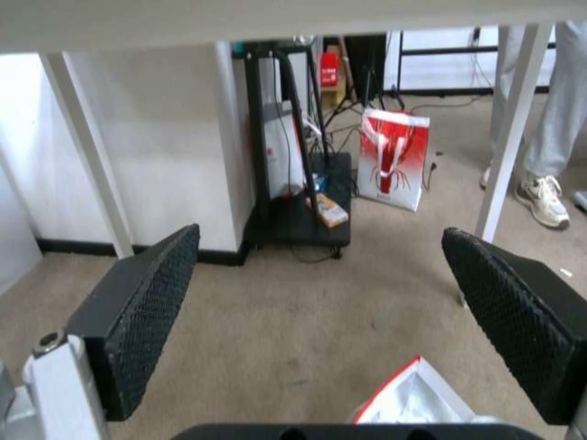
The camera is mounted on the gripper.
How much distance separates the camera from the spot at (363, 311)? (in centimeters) Estimated at 94.2 cm.
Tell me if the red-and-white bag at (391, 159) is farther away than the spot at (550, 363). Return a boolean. True
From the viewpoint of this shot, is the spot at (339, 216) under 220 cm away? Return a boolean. True
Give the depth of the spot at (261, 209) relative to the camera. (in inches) Depth: 45.5 in.
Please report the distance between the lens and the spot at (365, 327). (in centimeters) I'd estimate 89.5 cm.
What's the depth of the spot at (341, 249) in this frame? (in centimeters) The depth is 117.0 cm.
